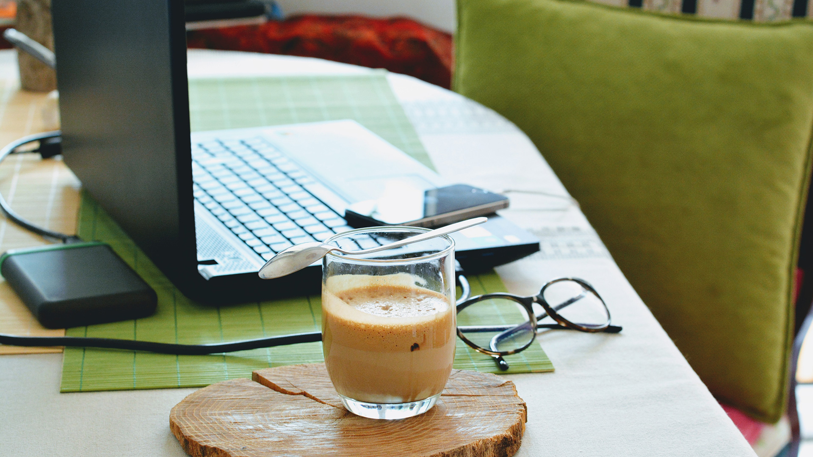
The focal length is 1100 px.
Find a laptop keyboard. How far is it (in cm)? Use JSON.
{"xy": [262, 194], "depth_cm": 84.7}
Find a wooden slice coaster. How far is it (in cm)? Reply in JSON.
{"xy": [340, 432], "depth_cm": 58.0}
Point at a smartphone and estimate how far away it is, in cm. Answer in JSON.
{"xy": [424, 207], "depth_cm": 81.1}
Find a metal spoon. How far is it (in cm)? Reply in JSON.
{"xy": [319, 249], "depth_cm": 57.6}
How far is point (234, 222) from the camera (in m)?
0.792
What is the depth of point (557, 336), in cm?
71.5
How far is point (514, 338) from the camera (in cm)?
69.4
